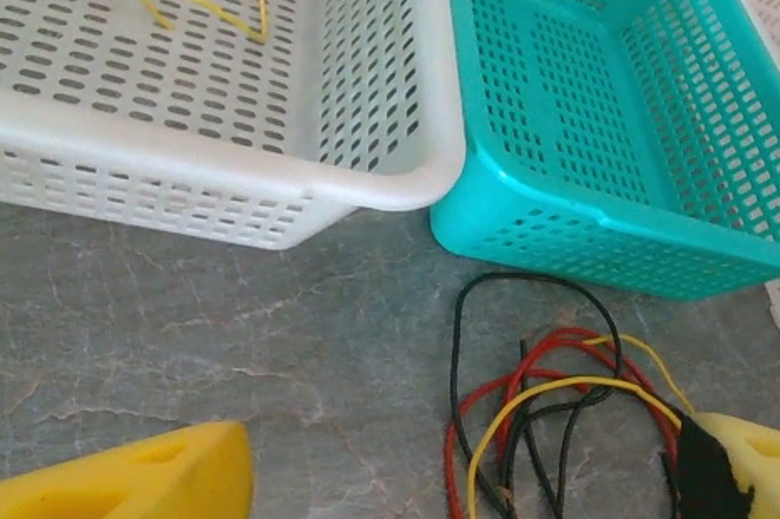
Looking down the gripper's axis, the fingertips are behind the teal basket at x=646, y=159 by 40.1 centimetres.
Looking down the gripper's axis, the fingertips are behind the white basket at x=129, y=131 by 11.0 centimetres.
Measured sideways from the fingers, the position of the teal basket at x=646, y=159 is 14.0 centimetres to the right.
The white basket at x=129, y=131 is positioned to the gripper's left.
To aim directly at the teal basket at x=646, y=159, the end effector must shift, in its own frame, down.
